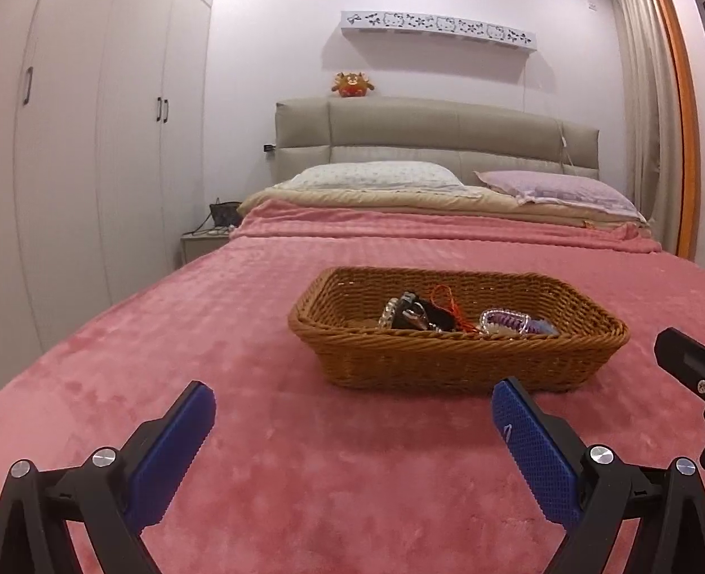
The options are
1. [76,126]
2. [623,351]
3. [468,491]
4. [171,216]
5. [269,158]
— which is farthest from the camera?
[269,158]

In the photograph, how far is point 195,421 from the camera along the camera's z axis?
0.094 meters

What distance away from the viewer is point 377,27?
5.098ft

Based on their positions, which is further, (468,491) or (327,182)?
(327,182)

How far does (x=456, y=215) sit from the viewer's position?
1.167m

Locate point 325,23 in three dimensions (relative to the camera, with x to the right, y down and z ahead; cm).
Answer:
(-16.4, -156.3, 162.5)

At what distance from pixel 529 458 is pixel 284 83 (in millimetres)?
2124

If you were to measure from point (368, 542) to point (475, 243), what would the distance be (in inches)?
34.83

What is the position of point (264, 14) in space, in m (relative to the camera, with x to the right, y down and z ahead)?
(-0.545, -1.675, 1.601)

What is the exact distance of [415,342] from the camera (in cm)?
22.7

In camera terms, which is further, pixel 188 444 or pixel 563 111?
pixel 563 111

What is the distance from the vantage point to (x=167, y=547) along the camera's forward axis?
120 millimetres

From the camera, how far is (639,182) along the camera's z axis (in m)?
1.635

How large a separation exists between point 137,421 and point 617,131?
275.6cm

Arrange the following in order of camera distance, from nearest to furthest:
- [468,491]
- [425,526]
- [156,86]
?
1. [425,526]
2. [468,491]
3. [156,86]

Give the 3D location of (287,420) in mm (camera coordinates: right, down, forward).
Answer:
(-47, 96, 235)

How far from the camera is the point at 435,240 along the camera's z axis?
0.962 metres

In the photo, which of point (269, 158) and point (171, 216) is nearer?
point (171, 216)

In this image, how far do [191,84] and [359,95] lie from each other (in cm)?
97.4

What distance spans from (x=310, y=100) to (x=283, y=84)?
0.282 meters

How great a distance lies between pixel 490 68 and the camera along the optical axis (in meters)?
1.670

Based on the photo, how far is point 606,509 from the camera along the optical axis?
0.143 feet

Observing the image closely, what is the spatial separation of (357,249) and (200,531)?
2.382 feet
